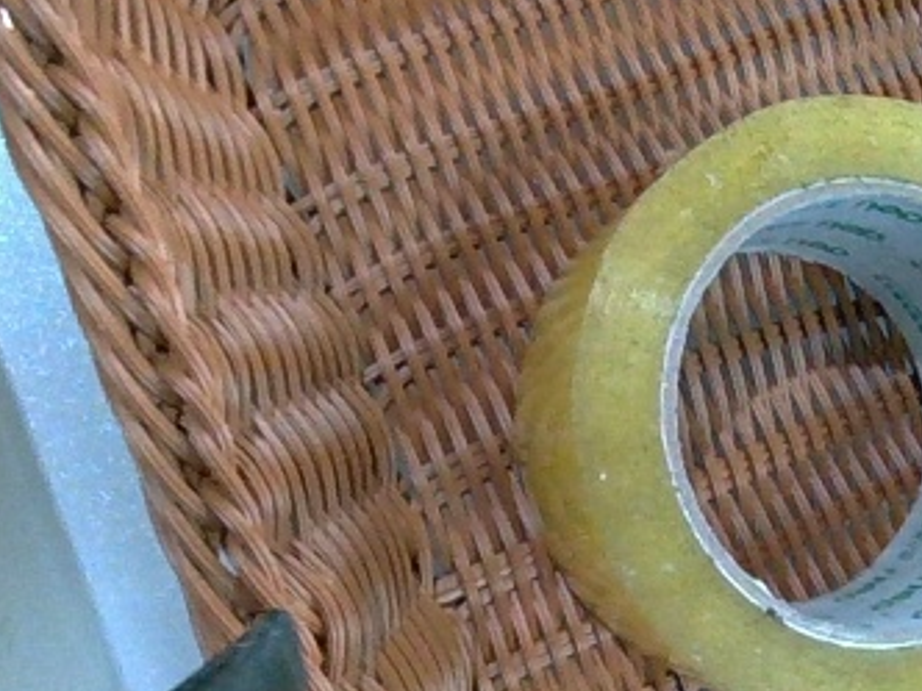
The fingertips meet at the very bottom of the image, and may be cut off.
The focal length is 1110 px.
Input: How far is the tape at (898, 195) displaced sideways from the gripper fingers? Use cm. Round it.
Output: 4 centimetres right.
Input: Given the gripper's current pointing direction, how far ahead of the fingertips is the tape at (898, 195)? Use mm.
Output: About 114 millimetres.
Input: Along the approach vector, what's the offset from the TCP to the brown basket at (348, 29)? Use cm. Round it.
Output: About 17 centimetres.
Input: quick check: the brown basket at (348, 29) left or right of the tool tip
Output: Left.
